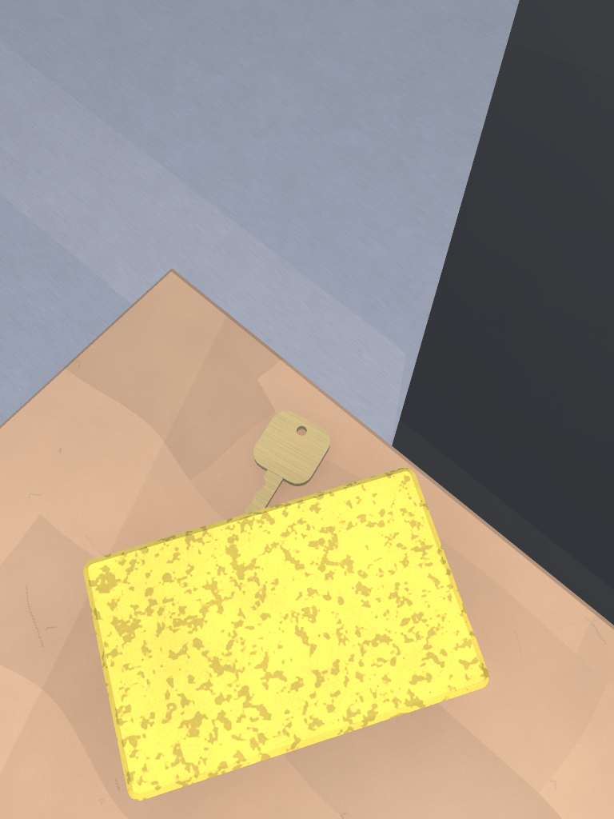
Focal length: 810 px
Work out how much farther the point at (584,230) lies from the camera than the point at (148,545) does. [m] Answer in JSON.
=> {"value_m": 0.331}
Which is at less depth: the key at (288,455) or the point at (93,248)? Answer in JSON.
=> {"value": "key at (288,455)"}
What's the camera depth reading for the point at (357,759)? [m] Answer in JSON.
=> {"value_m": 0.274}
